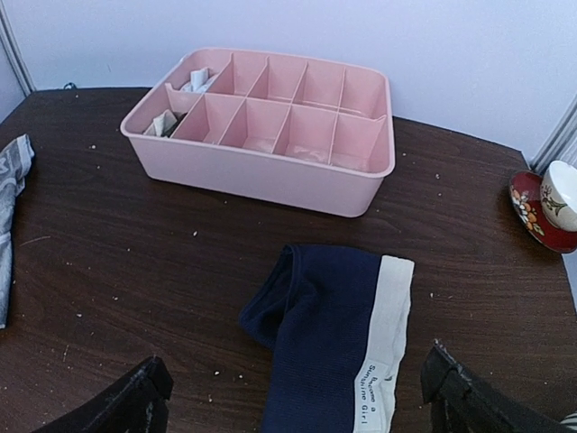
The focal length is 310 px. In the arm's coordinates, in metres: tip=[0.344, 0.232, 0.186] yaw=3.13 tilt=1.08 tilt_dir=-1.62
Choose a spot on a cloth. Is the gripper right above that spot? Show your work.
Cloth: at (329, 310)
Spot straight below the gripper: (288, 400)
Error right in the image ≈ 0.035 m
Error up in the image ≈ 0.075 m
Image right, in the arm's axes = (cos(yaw), sin(yaw)) = (cos(3.13), sin(3.13)) = (-1.000, 0.012)
Image up, in the arm's axes = (-sin(yaw), cos(yaw)) = (-0.012, -1.000)
Move = error right * image right + error up * image up = 0.035 * (-1.000, 0.012) + 0.075 * (-0.012, -1.000) = (-0.036, -0.075) m
New position = tip + move = (0.344, 0.232) + (-0.036, -0.075) = (0.308, 0.157) m
Length of the move = sqrt((-0.036)^2 + (-0.075)^2) = 0.083 m
Lined up (within 0.02 m)? 0.083 >= 0.02, so no
